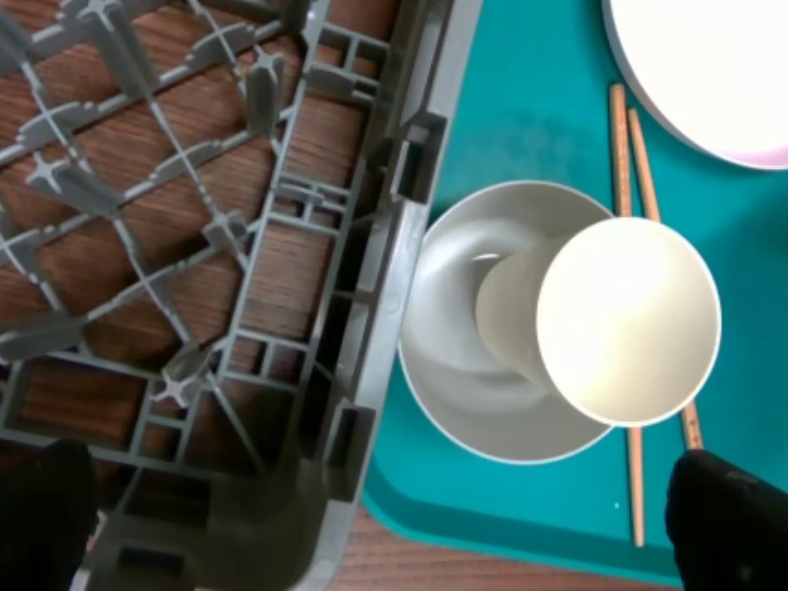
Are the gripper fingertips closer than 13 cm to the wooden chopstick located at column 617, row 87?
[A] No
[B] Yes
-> [A]
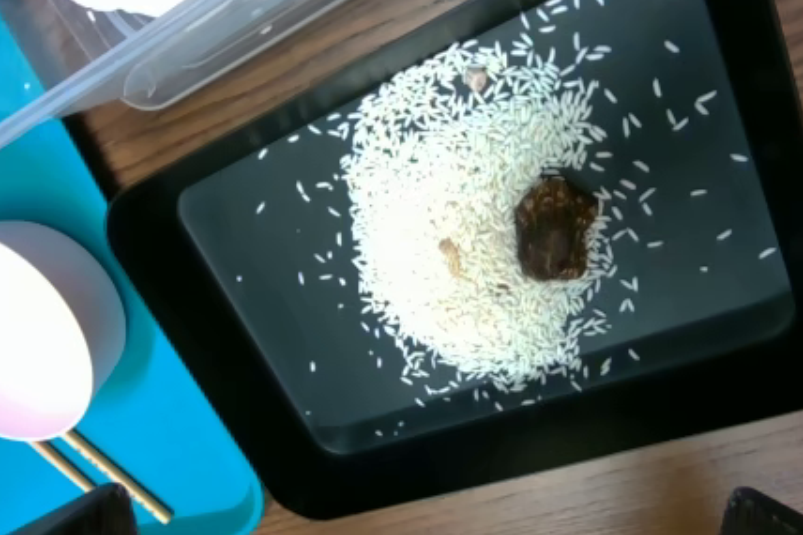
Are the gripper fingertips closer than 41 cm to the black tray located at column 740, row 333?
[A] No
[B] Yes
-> [B]
